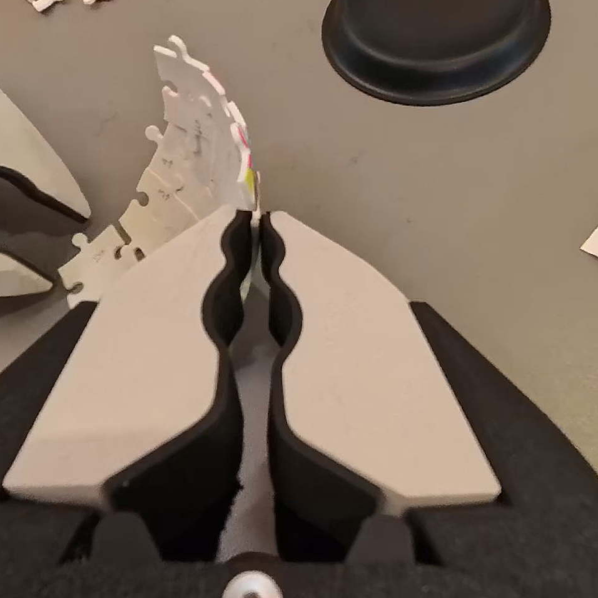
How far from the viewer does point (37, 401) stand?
0.073m

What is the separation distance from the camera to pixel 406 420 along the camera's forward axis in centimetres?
7.6

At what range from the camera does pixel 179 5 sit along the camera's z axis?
0.778 ft

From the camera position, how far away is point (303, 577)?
0.178 ft

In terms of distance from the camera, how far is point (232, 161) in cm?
15.2

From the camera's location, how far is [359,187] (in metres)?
0.190
